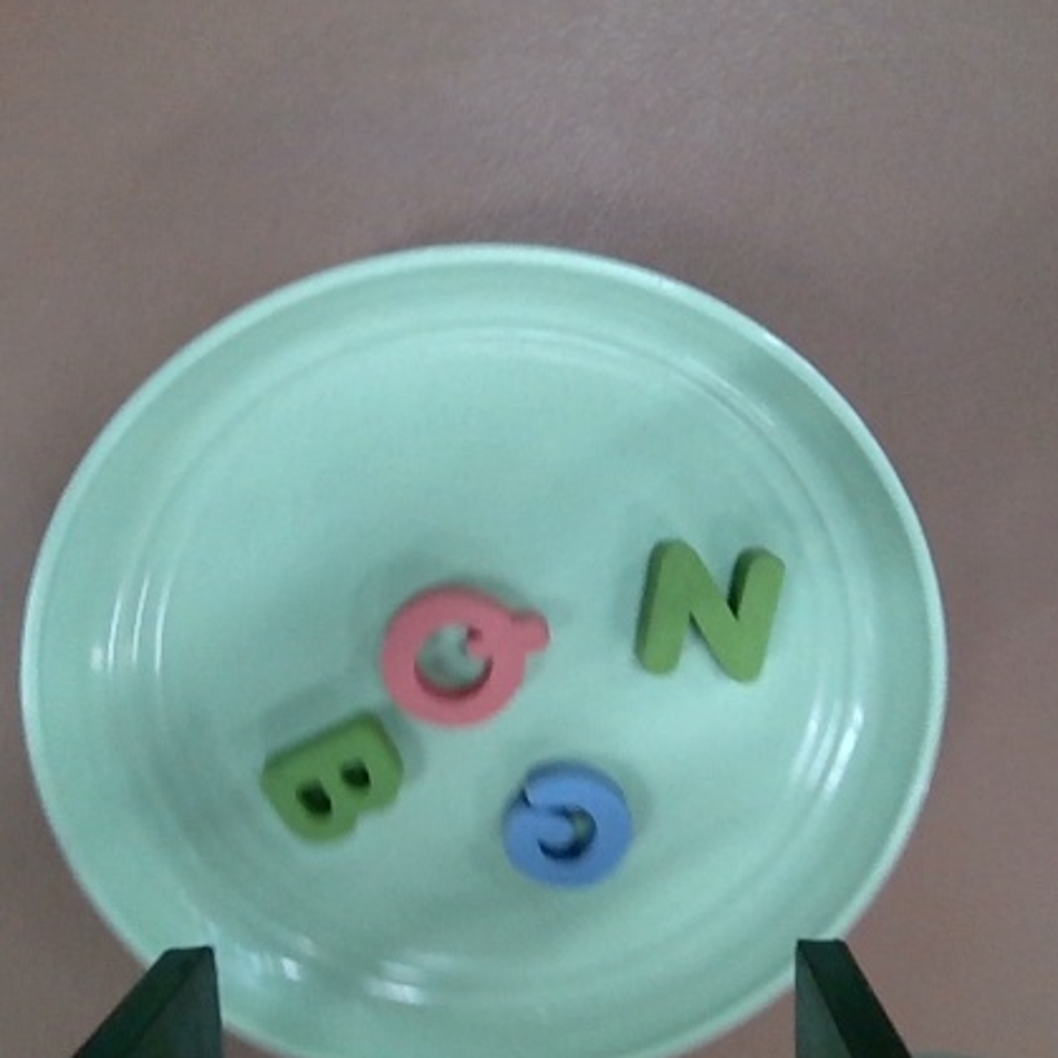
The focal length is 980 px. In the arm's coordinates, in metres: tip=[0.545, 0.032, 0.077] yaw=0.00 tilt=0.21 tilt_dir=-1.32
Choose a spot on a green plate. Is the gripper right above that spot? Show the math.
Green plate: at (501, 420)
Spot straight below the gripper: (506, 748)
Offset right in the image ~ 0.001 m
Offset up in the image ~ 0.079 m
Image right, in the arm's axes = (cos(yaw), sin(yaw)) = (cos(0.00), sin(0.00)) = (1.000, 0.000)
Image up, in the arm's axes = (-sin(yaw), cos(yaw)) = (0.000, 1.000)
Move = offset right * image right + offset up * image up = 0.001 * (1.000, 0.000) + 0.079 * (0.000, 1.000) = (0.001, 0.079) m
Target = tip + move = (0.545, 0.032) + (0.001, 0.079) = (0.546, 0.111) m
Length of the move = sqrt(0.001**2 + 0.079**2) = 0.079 m
Lined up (within 0.02 m)? 0.079 >= 0.02, so no
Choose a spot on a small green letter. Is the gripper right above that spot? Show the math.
Small green letter: at (680, 592)
Spot straight below the gripper: (506, 748)
Offset right in the image ~ 0.040 m
Offset up in the image ~ 0.040 m
Image right, in the arm's axes = (cos(yaw), sin(yaw)) = (cos(0.00), sin(0.00)) = (1.000, 0.000)
Image up, in the arm's axes = (-sin(yaw), cos(yaw)) = (0.000, 1.000)
Move = offset right * image right + offset up * image up = 0.040 * (1.000, 0.000) + 0.040 * (0.000, 1.000) = (0.040, 0.040) m
Target = tip + move = (0.545, 0.032) + (0.040, 0.040) = (0.585, 0.072) m
Length of the move = sqrt(0.040**2 + 0.040**2) = 0.057 m
Lined up (within 0.02 m)? 0.057 >= 0.02, so no
